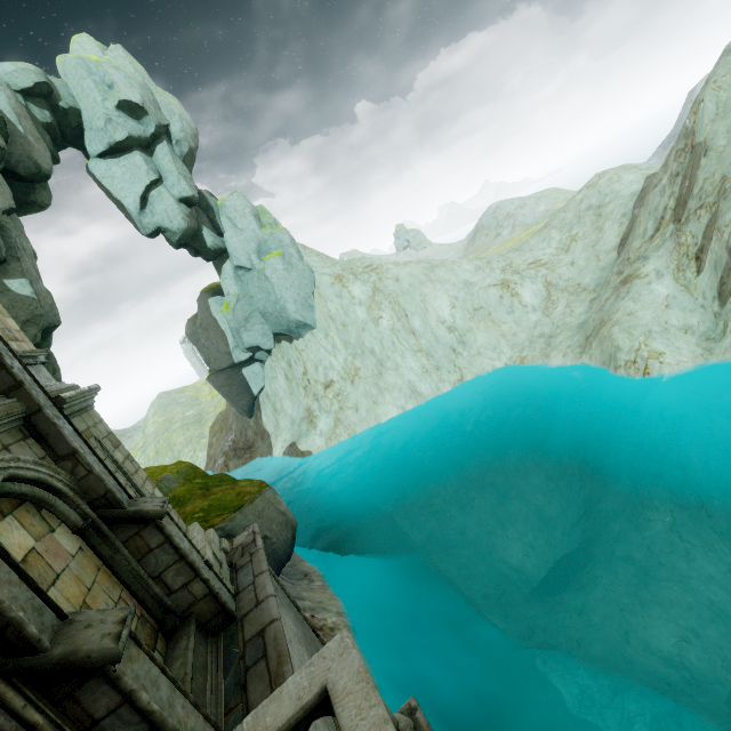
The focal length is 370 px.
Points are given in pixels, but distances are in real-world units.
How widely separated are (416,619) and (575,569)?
975cm

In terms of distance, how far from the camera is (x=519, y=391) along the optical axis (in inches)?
918

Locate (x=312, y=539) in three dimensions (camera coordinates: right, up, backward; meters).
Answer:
(-3.55, -11.63, -24.41)

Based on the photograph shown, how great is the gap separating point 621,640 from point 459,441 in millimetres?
12598

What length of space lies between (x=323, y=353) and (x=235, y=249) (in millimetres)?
10097

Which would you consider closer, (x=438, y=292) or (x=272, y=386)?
(x=438, y=292)

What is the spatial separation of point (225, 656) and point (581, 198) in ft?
99.2

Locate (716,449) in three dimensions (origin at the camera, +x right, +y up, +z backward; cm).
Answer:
(1328, -317, -1382)

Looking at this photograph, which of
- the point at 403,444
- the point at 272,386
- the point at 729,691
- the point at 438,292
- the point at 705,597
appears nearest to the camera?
the point at 729,691

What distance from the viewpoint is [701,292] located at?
51.6 feet

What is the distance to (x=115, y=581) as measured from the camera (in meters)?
6.04

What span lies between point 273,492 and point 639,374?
16531 mm

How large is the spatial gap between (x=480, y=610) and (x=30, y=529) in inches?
632

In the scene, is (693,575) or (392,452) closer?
(693,575)

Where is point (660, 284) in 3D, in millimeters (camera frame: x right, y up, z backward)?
(13644, 3721, -16891)

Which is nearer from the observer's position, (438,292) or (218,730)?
(218,730)

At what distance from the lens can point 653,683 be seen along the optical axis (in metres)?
11.0

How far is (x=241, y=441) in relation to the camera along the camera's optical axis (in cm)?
3378

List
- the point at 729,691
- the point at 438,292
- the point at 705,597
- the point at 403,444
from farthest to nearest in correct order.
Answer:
the point at 438,292 → the point at 403,444 → the point at 705,597 → the point at 729,691

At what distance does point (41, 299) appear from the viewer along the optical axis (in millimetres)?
14008

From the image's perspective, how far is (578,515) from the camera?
18.9 metres

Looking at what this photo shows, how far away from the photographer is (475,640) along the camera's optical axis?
13641 mm

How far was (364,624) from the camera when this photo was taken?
12453 millimetres
